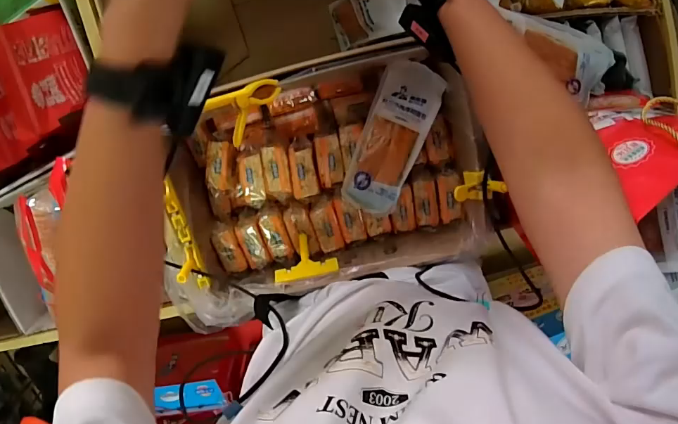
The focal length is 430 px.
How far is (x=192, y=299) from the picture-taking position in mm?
554

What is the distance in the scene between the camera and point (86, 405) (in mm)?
206

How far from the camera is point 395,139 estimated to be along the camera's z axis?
1.860 ft

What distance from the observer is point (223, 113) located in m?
0.645

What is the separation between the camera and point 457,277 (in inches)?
21.26

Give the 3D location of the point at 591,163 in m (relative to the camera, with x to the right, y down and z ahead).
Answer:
(0.170, -0.036, 0.253)

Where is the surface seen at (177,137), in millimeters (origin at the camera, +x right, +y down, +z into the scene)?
(-119, -58, 305)

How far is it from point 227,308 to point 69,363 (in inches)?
13.31

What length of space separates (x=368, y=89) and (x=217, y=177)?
25.5cm

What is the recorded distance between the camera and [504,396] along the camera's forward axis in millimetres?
219

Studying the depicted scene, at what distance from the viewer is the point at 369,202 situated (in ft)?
1.906

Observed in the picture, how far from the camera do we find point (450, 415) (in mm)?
214

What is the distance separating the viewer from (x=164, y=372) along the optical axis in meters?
1.365

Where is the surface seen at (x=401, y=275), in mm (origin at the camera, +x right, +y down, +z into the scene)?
(81, 80, 547)
